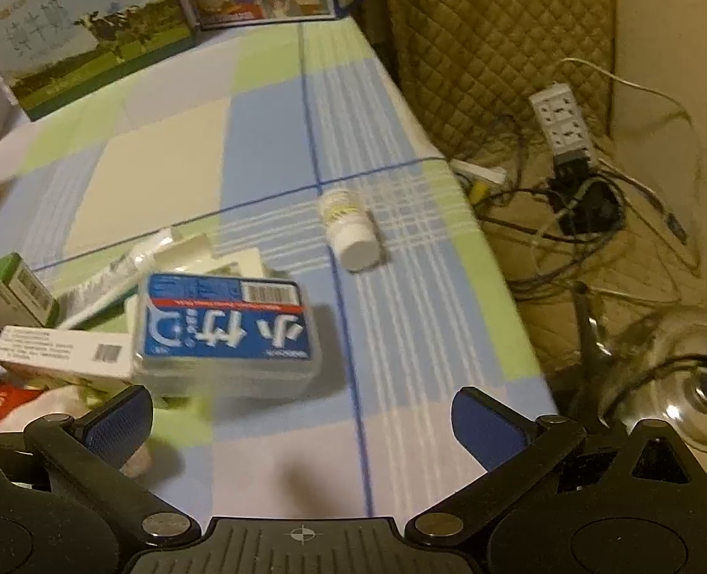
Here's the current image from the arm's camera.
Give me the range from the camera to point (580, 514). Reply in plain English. I'd say 57 mm.
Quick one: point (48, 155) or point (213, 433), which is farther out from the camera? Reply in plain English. The more distant is point (48, 155).
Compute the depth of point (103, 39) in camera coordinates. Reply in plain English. Its depth is about 464 mm.
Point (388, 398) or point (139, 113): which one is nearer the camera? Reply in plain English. Point (388, 398).
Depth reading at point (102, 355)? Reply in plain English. I'd estimate 209 mm.
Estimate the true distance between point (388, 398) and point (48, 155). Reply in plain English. Roughly 472 mm.
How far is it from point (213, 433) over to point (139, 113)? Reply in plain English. Just about 377 mm.
